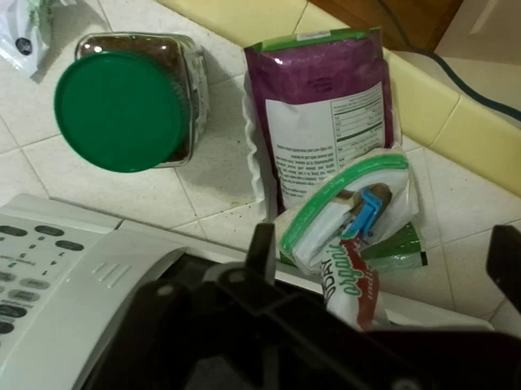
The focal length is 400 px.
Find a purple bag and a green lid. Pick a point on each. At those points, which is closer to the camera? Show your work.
Purple bag: pixel (319, 71), depth: about 27.1 cm
Green lid: pixel (121, 111), depth: about 21.5 cm
Depths: 21.5 < 27.1
Closer to the camera: green lid
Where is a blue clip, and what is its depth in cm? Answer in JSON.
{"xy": [363, 223], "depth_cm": 27.5}
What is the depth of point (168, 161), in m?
0.250
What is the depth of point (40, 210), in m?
0.305
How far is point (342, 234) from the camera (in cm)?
27.8
